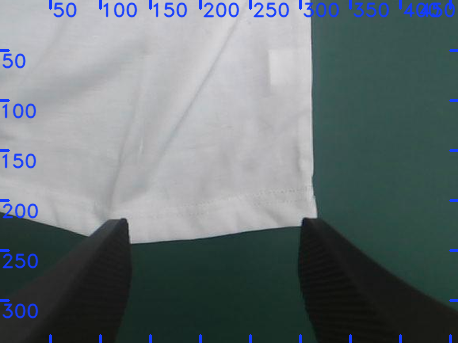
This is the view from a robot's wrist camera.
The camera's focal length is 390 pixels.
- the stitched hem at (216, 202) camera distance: 24 cm
